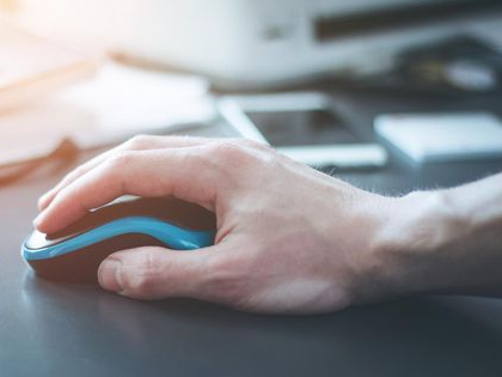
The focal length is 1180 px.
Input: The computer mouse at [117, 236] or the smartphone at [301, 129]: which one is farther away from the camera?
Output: smartphone
